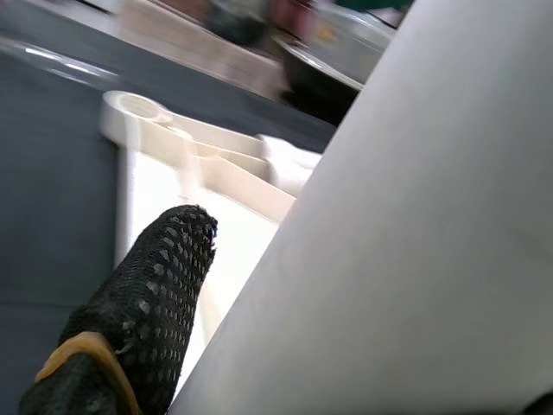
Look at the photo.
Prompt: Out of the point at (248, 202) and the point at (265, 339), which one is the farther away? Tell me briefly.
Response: The point at (248, 202), by depth.

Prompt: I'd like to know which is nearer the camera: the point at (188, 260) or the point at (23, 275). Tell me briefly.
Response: The closer one is the point at (188, 260).

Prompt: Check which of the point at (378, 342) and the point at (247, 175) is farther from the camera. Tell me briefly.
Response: The point at (247, 175), it's more distant.

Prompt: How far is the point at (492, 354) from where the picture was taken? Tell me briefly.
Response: Its depth is about 6 centimetres.

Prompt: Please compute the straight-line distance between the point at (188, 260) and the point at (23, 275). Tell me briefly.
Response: 17 centimetres or so.

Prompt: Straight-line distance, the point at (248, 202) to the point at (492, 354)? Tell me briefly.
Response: About 26 centimetres apart.

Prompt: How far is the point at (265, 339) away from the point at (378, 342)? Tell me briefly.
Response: Just about 2 centimetres.

